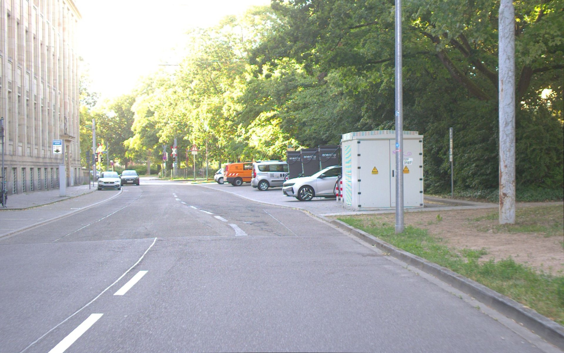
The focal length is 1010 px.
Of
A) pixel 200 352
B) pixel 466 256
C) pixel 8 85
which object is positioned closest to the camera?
pixel 200 352

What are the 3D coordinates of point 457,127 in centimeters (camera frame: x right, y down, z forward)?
(687, -176, 3899)

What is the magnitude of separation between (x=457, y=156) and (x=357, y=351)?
2980cm

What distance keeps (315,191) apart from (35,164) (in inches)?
908

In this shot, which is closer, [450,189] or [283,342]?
[283,342]

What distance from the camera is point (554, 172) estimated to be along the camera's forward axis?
32677 millimetres

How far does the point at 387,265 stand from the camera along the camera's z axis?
50.9ft

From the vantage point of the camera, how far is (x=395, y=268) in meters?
15.0

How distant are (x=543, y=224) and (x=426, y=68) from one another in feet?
66.1

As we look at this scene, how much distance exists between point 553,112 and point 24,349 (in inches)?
1115

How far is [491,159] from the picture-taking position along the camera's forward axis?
36.1 meters

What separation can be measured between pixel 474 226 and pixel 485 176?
14.1m

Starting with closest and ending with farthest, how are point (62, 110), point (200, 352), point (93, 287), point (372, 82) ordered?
point (200, 352) → point (93, 287) → point (372, 82) → point (62, 110)

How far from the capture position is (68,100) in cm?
7643

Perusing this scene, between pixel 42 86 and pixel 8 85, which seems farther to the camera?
pixel 42 86

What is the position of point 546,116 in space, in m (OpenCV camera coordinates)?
(9.03, -1.91, 34.16)

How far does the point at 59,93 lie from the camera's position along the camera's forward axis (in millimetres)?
72458

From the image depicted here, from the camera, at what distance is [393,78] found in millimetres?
42127

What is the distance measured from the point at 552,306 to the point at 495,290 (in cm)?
124

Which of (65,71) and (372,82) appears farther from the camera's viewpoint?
(65,71)

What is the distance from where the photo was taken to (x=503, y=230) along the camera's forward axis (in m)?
20.3

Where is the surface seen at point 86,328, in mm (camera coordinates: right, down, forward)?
(-1811, 1441, 9416)

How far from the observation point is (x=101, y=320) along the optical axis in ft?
32.6
